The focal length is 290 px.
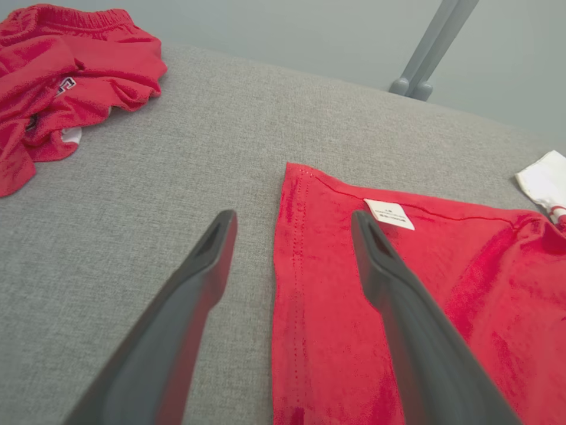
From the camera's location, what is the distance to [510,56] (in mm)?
570

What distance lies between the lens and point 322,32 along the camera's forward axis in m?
0.546

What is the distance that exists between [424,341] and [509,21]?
0.721 m

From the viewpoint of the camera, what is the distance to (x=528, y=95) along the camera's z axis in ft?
2.090

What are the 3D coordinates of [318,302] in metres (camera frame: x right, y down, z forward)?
(0.019, 0.049, 0.158)

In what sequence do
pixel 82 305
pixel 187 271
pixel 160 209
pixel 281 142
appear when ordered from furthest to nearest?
pixel 281 142, pixel 160 209, pixel 82 305, pixel 187 271

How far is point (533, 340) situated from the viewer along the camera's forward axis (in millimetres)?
167

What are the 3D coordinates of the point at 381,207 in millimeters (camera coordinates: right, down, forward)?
(67, -4, 198)

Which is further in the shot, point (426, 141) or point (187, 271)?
point (426, 141)

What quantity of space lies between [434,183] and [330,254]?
0.395 feet

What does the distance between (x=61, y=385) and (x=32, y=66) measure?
180 millimetres

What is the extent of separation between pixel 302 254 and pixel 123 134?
149 mm

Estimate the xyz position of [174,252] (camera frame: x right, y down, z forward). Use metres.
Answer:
(-0.060, 0.022, 0.159)

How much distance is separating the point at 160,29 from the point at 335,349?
2.041ft

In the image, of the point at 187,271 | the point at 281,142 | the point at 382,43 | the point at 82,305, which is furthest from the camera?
the point at 382,43

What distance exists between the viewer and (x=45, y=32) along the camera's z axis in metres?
0.205

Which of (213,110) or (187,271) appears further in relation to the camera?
(213,110)

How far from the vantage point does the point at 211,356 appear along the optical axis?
0.450 ft

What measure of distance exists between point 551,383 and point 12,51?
37.5 centimetres

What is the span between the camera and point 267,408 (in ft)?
0.432

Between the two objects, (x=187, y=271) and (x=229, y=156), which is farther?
(x=229, y=156)

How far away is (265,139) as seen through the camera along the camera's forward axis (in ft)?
0.734

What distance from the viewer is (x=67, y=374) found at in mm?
123
